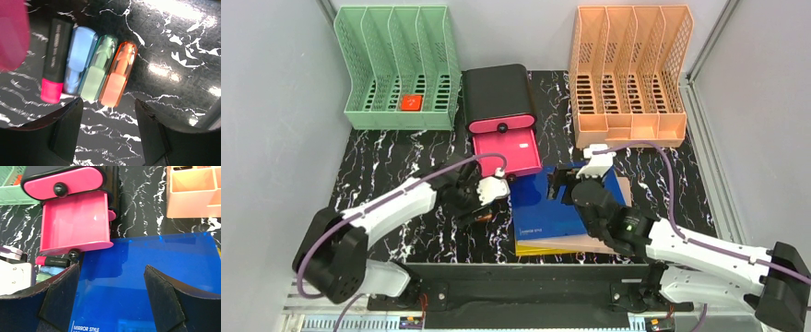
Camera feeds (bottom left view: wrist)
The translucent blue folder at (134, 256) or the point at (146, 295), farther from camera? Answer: the translucent blue folder at (134, 256)
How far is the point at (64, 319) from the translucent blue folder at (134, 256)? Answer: 253 millimeters
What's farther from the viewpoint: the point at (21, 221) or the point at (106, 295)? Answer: the point at (21, 221)
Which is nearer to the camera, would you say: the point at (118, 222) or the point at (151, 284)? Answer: the point at (151, 284)
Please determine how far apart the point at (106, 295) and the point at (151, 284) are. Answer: 194 millimeters
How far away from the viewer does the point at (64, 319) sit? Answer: 106 millimeters
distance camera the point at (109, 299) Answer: 292 millimeters
